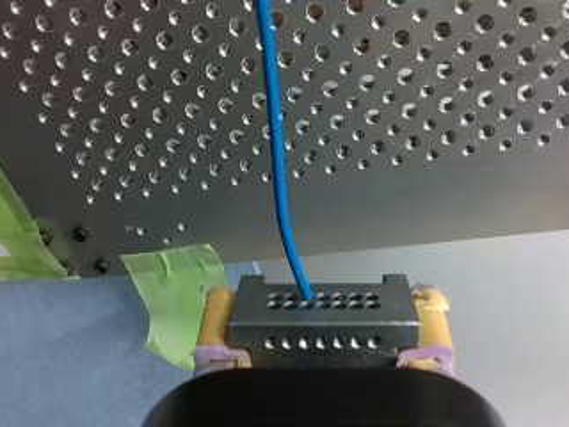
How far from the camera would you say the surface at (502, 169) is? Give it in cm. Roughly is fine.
~30 cm

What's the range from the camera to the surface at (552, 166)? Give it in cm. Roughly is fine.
~30 cm

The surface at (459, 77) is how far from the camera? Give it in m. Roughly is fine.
~0.27 m

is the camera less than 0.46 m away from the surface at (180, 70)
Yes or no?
yes

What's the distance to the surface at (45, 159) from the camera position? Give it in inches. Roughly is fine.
~13 in

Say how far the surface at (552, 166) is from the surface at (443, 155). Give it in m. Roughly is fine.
~0.06 m

